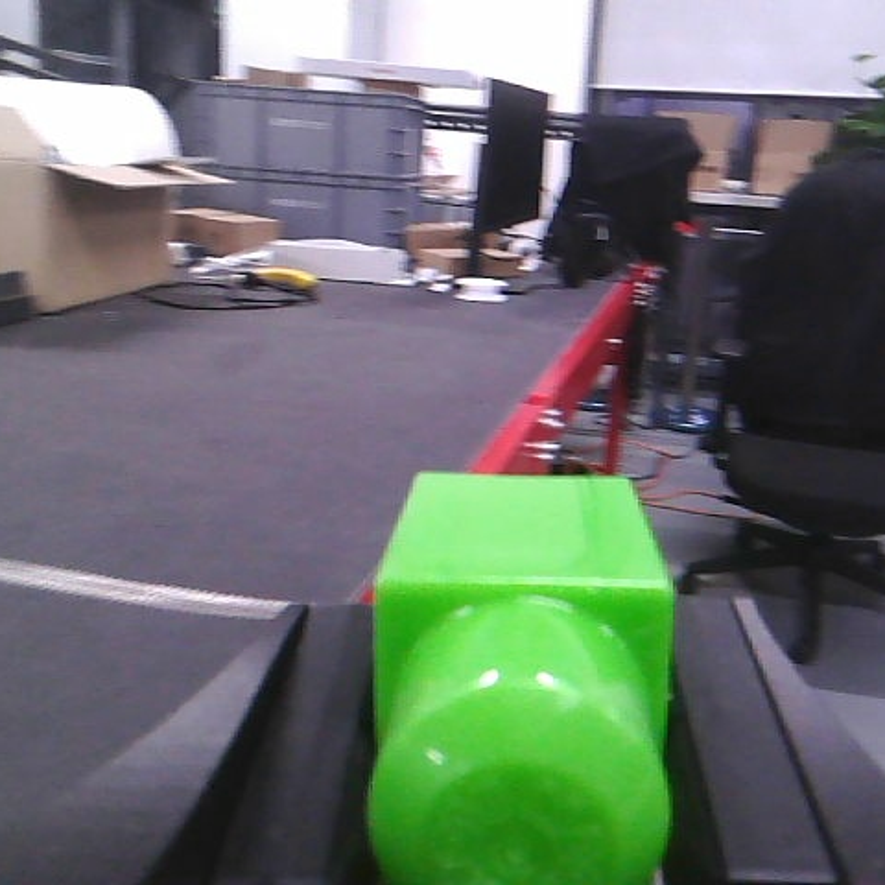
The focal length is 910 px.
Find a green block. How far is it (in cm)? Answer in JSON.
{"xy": [526, 692], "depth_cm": 8.1}
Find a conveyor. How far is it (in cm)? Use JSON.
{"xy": [211, 424], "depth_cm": 112.8}
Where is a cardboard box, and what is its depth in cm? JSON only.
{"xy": [45, 224], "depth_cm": 165.8}
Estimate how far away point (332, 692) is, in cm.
9.9
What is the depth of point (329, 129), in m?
2.574
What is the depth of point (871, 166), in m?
2.483
